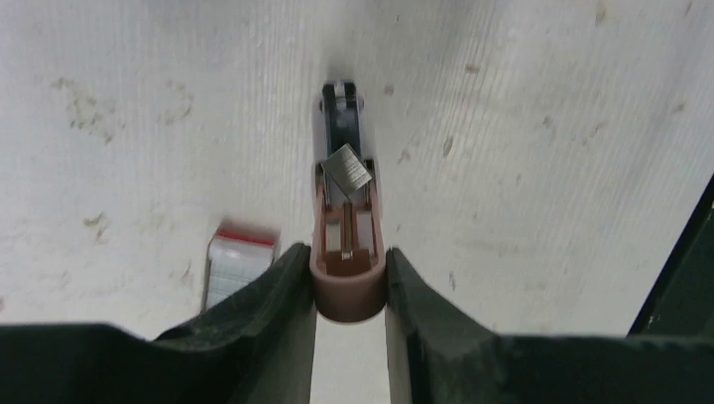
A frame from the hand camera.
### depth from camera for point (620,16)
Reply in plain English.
About 8.1 inches.

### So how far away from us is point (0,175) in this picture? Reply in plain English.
9.5 inches from the camera.

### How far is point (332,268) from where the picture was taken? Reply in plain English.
Around 4.9 inches.

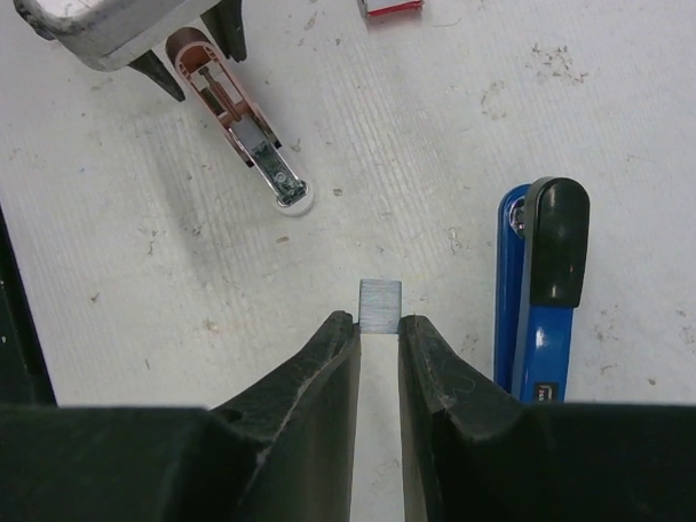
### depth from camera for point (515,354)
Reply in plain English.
About 10.1 inches.

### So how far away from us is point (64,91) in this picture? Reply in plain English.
12.4 inches from the camera.

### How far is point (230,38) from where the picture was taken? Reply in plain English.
Around 9.5 inches.

